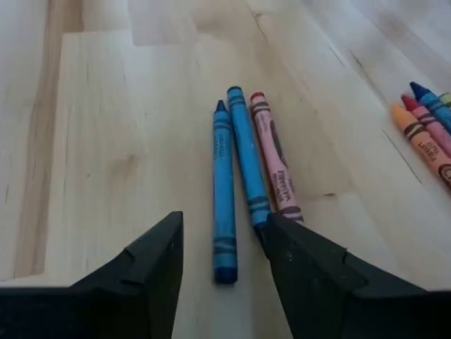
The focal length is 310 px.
Input: In a NumPy image array indexed as img[row, col] with row 0 at the top, is the row index of the blue crayon at 225,234 smaller than that of the orange crayon at 442,165?
Output: No
Input: If we want the orange crayon at 442,165 and the blue crayon at 225,234 less likely to touch, which way should the blue crayon at 225,234 be nudged sideways in the picture, left or right?
Output: Left
Input: In standard image pixel coordinates, would the check x(the blue crayon at 225,234) < x(the orange crayon at 442,165) pass?
Output: Yes
Input: Turn the image a quarter turn counterclockwise. Which of the orange crayon at 442,165 or the blue crayon at 225,234 would then be further right?
Output: The blue crayon
